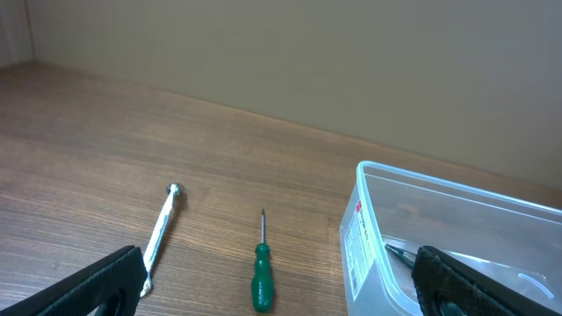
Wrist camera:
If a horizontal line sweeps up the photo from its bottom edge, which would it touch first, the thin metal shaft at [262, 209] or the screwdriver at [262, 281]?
the screwdriver
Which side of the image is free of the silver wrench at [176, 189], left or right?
right
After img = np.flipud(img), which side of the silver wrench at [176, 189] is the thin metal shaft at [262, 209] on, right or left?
right
